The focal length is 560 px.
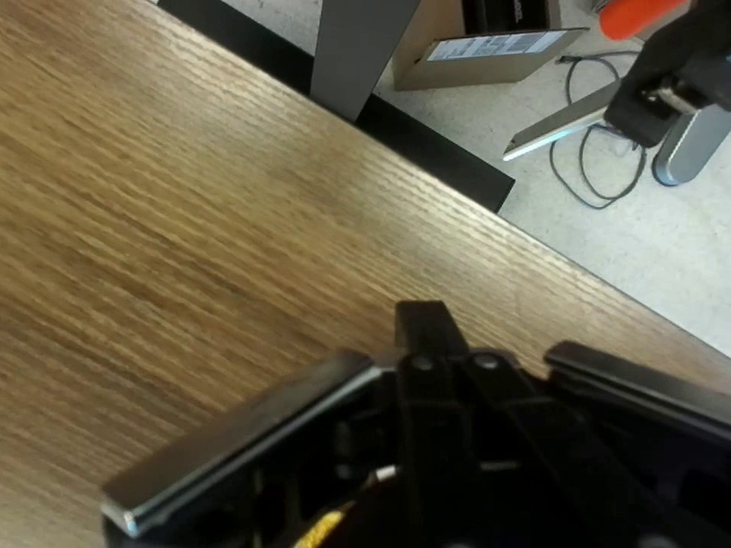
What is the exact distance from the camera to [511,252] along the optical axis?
19.3 centimetres

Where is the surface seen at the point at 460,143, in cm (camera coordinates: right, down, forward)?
(15.3, -21.3, 91.5)

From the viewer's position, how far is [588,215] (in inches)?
37.43

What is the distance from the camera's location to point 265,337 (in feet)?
0.610

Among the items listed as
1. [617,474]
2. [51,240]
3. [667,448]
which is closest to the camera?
[617,474]

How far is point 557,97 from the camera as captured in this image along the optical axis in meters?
0.929

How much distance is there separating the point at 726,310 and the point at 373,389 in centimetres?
106.1

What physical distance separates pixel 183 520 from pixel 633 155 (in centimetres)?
101.6

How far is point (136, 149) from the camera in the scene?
17.9 centimetres

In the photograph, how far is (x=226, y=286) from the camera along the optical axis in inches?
7.24

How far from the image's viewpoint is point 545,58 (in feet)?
2.677

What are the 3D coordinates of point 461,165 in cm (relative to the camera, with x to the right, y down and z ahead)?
(15.2, -17.3, 89.6)

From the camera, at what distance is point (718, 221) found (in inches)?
38.37

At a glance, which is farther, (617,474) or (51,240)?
(51,240)

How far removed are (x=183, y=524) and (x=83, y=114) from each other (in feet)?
0.467

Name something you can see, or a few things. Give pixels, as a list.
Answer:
- towel [320,528]

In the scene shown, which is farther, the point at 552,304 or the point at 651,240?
the point at 651,240
